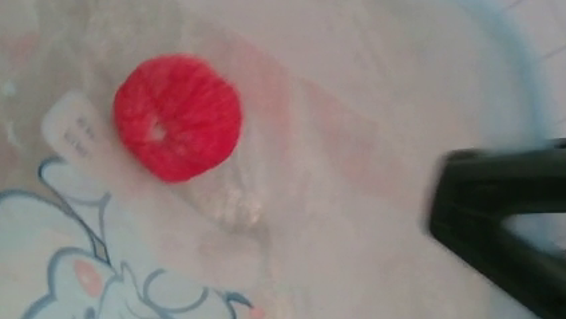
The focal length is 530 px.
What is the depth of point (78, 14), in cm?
33.0
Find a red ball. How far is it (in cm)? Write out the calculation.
Pixel: (178, 113)
Edge pixels: (133, 71), (223, 161)
Size in pixels = √((223 − 133)² + (161 − 71)²) = 127 px
Physical size ≈ 7.2 cm
Distance = focal length × physical size / size in pixels = 530 × 7.2 / 127 = 30.0 cm
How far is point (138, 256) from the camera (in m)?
0.307
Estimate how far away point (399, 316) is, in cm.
42.2
